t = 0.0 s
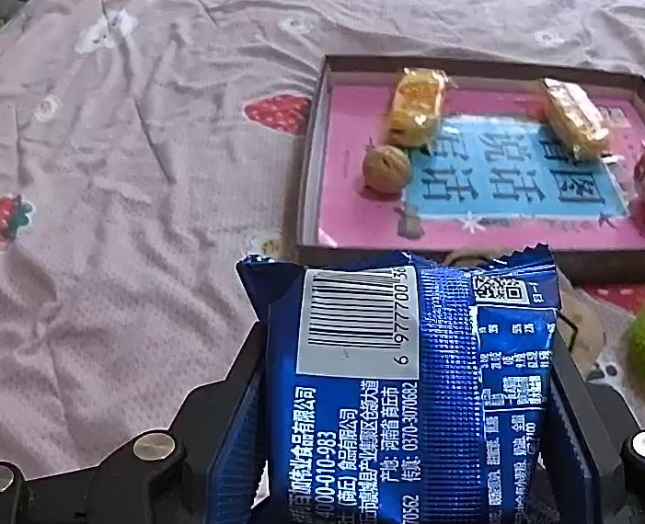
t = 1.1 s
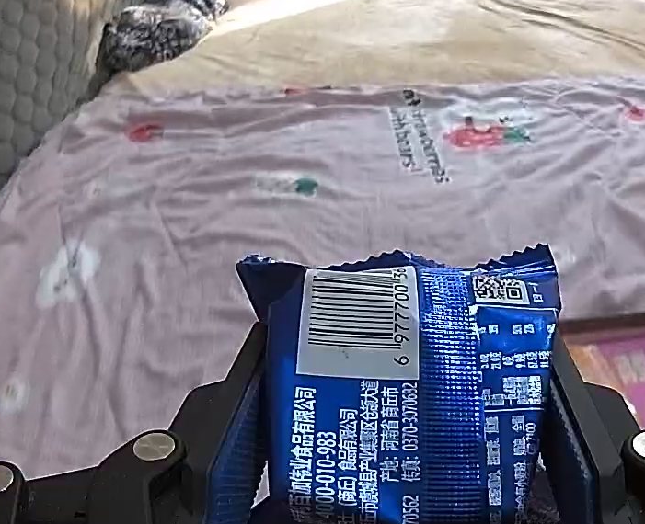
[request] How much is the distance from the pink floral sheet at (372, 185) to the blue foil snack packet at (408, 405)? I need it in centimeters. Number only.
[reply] 55.6
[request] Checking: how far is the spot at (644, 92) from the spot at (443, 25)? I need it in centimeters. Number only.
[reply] 50.6
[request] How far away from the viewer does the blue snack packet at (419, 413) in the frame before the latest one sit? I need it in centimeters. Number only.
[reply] 9.5
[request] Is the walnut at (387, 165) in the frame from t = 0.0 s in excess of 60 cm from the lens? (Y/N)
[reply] N.
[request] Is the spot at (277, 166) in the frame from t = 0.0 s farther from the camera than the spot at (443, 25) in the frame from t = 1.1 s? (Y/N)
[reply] N.
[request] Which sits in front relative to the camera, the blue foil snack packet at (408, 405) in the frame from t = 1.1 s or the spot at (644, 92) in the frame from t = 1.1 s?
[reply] blue foil snack packet at (408, 405) in the frame from t = 1.1 s
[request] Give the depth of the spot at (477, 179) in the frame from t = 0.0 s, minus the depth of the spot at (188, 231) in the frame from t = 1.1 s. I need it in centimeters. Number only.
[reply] -18.8
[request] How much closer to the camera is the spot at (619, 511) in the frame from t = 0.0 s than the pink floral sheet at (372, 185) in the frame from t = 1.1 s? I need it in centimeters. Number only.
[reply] 57.0
